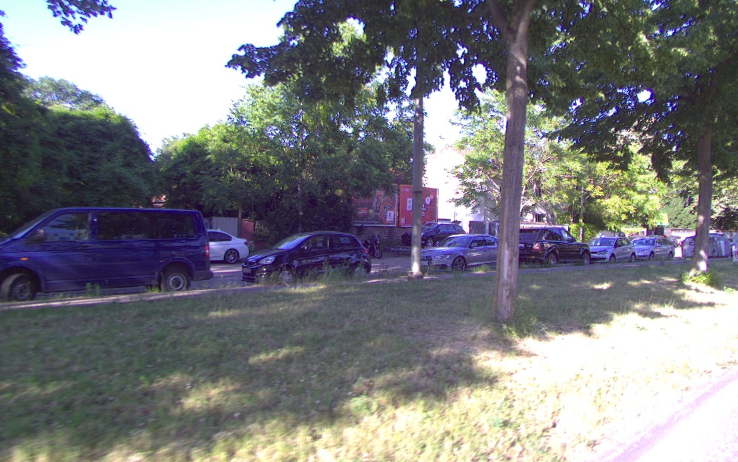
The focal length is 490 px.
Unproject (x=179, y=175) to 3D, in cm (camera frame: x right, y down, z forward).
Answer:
(-1047, -296, 2666)

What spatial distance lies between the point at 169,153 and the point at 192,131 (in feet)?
6.16

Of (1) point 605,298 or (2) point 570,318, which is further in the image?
(1) point 605,298

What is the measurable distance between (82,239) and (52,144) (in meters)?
13.0

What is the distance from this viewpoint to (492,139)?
131ft

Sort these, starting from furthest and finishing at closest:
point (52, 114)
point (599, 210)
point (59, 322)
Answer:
point (599, 210) → point (52, 114) → point (59, 322)

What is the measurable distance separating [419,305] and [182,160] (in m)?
22.5

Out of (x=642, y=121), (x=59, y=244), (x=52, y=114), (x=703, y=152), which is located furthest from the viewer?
(x=52, y=114)

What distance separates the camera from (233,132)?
2517cm

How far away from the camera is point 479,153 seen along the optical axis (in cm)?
4093

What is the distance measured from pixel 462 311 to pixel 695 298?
5.69 metres

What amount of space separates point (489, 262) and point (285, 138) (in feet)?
53.0

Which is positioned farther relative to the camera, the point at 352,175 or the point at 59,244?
the point at 352,175

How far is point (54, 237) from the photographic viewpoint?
374 inches

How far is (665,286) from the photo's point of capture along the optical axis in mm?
11892

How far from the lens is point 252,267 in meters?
12.7

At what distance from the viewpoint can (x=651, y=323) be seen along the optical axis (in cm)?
730

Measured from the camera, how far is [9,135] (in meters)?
16.7

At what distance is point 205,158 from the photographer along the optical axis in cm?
2369

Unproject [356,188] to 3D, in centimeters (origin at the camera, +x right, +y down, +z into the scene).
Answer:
(-61, -196, 2396)

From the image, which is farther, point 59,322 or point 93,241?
point 93,241

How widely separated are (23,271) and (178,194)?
1842 cm

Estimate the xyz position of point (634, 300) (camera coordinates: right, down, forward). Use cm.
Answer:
(508, 129, 963)
